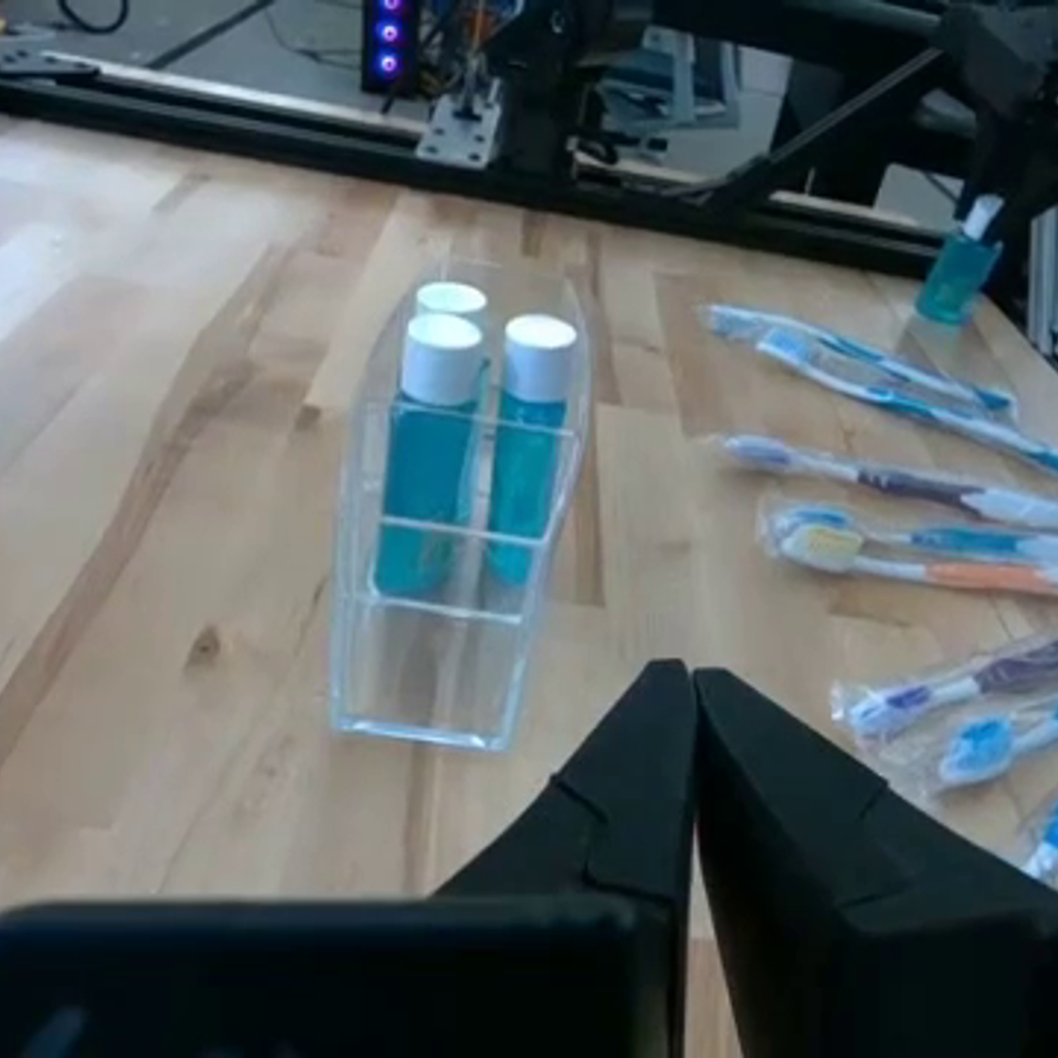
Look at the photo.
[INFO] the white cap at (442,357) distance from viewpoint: 28 centimeters.
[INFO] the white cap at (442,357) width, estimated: 2 centimeters.
